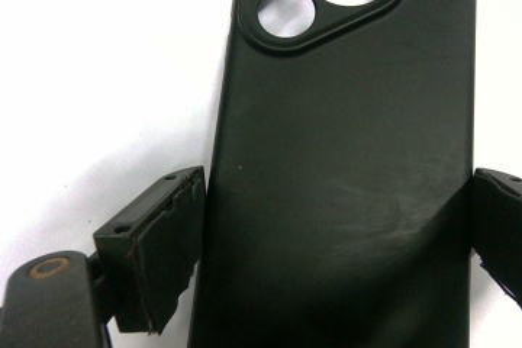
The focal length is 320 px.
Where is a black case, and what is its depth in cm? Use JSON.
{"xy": [334, 270], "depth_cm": 8.6}
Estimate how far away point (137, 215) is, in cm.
6.4
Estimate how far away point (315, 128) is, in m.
0.091
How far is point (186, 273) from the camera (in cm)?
7.8
